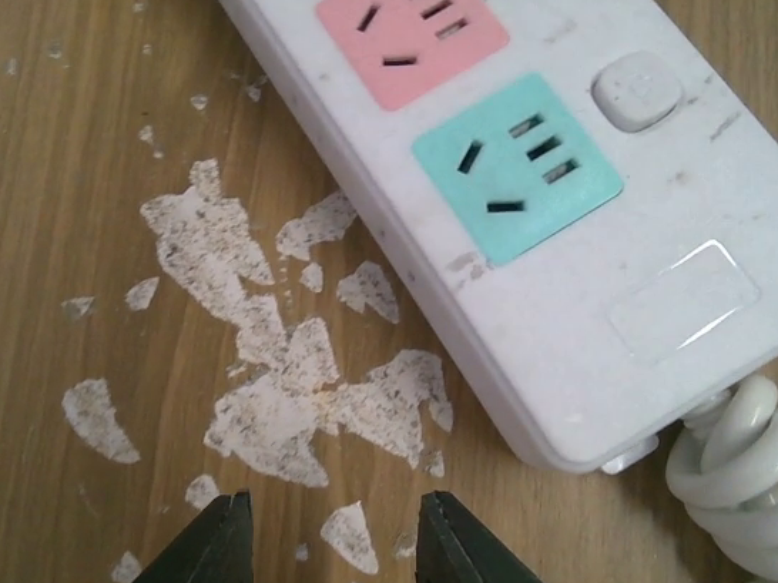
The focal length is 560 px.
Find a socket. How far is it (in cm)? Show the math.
Location: (515, 164)
Edge pixels: (451, 208), (580, 126)
Span in the image = √((580 − 451)² + (208 − 126)²) = 153 px
Physical span ≈ 3.3 cm
Depth = focal length × physical span / span in the image = 560 × 3.3 / 153 = 12.1 cm
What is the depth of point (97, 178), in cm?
16.1
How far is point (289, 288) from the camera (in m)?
0.150
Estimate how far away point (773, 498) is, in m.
0.113
